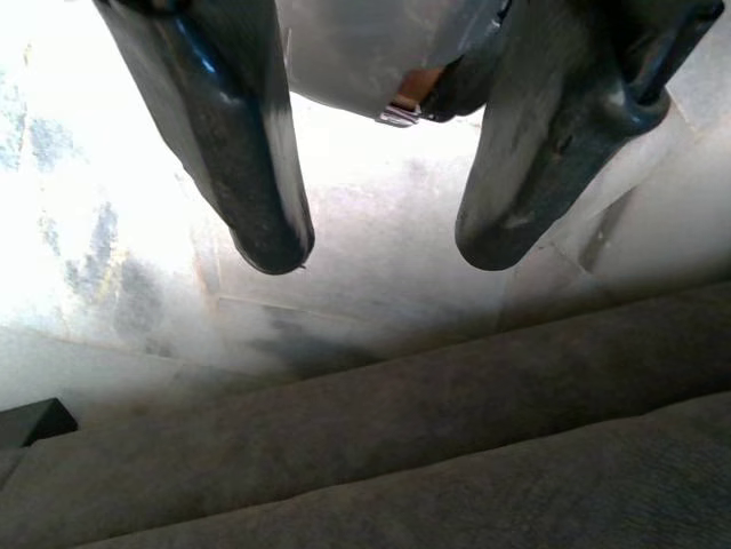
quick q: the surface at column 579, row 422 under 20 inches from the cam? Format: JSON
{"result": true}
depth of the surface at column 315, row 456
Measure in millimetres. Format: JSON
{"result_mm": 343}
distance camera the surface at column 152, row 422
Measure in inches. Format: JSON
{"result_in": 17.3}
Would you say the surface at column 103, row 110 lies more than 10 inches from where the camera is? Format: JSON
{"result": true}
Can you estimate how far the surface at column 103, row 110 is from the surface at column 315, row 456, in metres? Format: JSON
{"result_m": 0.342}
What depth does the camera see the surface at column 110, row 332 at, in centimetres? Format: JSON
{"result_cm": 50.7}
